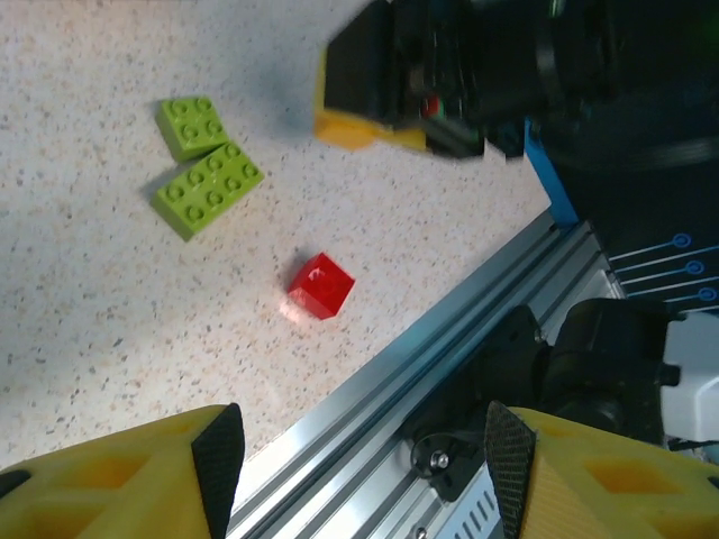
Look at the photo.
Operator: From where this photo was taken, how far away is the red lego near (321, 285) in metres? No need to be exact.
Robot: Around 0.29m
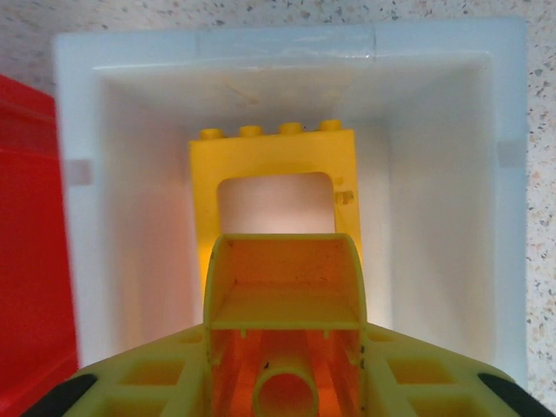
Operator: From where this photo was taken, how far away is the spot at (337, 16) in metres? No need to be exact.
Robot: Around 0.16m
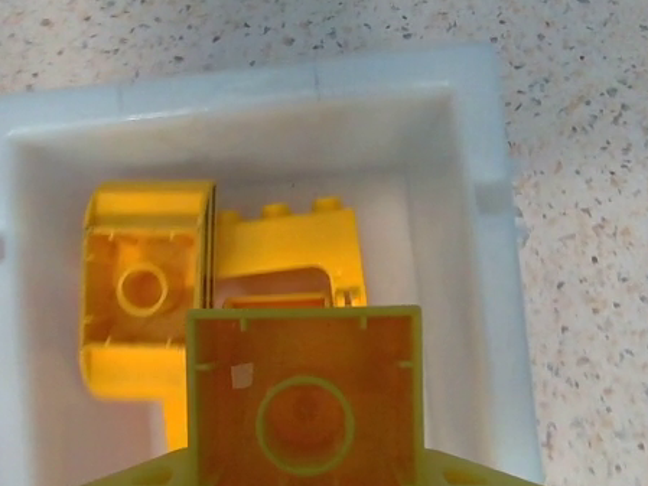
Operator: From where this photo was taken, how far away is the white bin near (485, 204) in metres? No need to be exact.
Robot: Around 0.12m
